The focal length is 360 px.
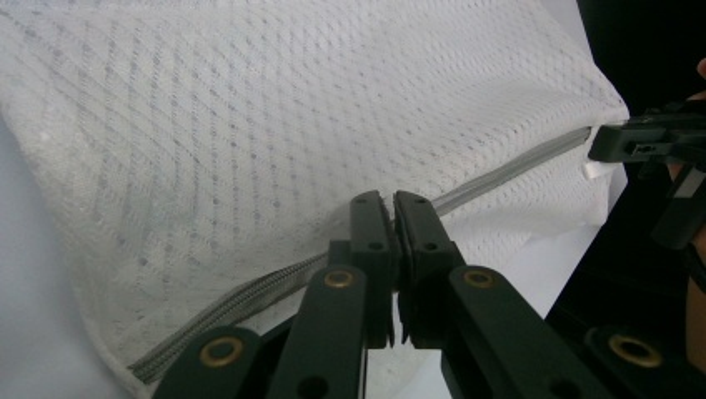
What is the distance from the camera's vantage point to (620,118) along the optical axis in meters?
0.24

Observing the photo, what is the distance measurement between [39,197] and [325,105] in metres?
0.10

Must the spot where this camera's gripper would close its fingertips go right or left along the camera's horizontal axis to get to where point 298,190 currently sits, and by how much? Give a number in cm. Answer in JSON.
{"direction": "left", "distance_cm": 2.9}

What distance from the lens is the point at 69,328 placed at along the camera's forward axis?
0.10 meters

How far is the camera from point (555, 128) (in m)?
0.20

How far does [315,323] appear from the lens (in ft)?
0.20

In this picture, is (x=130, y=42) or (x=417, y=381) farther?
(x=417, y=381)

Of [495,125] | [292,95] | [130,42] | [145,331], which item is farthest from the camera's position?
[495,125]

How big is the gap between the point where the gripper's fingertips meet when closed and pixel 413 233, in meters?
0.03

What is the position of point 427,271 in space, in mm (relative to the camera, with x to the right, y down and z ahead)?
(16, 16, 78)

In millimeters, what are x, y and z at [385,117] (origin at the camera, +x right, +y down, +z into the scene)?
(15, -39, 171)

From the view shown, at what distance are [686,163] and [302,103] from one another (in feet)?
0.86

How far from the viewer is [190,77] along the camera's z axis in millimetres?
124

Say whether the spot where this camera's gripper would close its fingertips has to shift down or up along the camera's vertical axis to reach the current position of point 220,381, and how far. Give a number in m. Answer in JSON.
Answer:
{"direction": "down", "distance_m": 0.019}

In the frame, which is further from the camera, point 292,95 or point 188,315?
point 292,95

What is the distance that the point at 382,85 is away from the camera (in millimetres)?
178

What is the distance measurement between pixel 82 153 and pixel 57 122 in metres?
0.01

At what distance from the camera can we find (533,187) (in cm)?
20.9

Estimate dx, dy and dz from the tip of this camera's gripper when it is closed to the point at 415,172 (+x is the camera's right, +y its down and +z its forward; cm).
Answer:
(1.7, -1.9, 4.1)

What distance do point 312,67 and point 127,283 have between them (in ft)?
0.36

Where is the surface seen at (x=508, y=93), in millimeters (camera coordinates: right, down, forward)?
(90, -61, 208)

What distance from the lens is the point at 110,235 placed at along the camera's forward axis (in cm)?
9.5

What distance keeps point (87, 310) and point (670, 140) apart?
31.5cm

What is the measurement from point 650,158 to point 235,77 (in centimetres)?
27.0

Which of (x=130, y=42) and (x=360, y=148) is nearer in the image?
(x=130, y=42)

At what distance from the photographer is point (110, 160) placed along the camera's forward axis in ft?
0.35

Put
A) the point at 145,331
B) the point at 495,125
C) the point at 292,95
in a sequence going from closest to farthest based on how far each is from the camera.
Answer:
the point at 145,331, the point at 292,95, the point at 495,125
